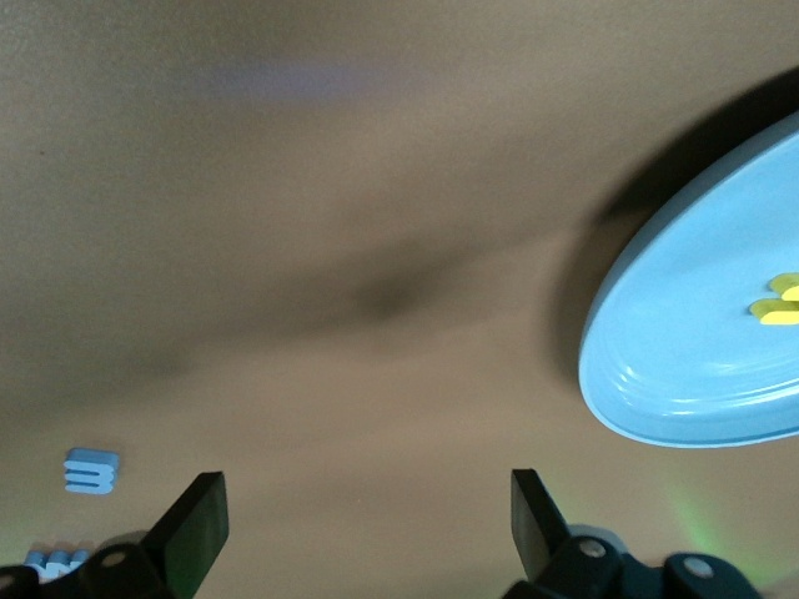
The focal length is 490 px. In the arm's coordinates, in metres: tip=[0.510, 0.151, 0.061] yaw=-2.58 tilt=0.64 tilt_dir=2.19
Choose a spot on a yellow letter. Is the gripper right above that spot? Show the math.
Yellow letter: pixel (779, 306)
Going straight down, the gripper lands at: (368, 335)
Error right in the picture ≈ 0.175 m
Error up in the picture ≈ 0.013 m
Picture right, in the arm's axes = (cos(yaw), sin(yaw)) = (cos(-2.58), sin(-2.58)) = (-0.846, -0.533)
Picture up, in the arm's axes = (-sin(yaw), cos(yaw)) = (0.533, -0.846)
Move = error right · picture right + error up · picture up = 0.175 · (-0.846, -0.533) + 0.013 · (0.533, -0.846) = (-0.141, -0.104) m
New position = tip + move = (0.510, 0.151) + (-0.141, -0.104) = (0.369, 0.047) m
Length of the move = √((-0.141)² + (-0.104)²) = 0.175 m
Lined up (within 0.02 m)? 0.175 ≥ 0.02, so no
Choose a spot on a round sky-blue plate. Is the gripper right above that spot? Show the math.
Round sky-blue plate: pixel (673, 374)
Going straight down, the gripper lands at: (368, 335)
Error right in the picture ≈ 0.150 m
Error up in the picture ≈ -0.036 m
Picture right, in the arm's axes = (cos(yaw), sin(yaw)) = (cos(-2.58), sin(-2.58)) = (-0.846, -0.533)
Picture up, in the arm's axes = (-sin(yaw), cos(yaw)) = (0.533, -0.846)
Move = error right · picture right + error up · picture up = 0.150 · (-0.846, -0.533) + (-0.036) · (0.533, -0.846) = (-0.146, -0.049) m
New position = tip + move = (0.510, 0.151) + (-0.146, -0.049) = (0.364, 0.102) m
Length of the move = √((-0.146)² + (-0.049)²) = 0.154 m
Lined up (within 0.02 m)? 0.154 ≥ 0.02, so no
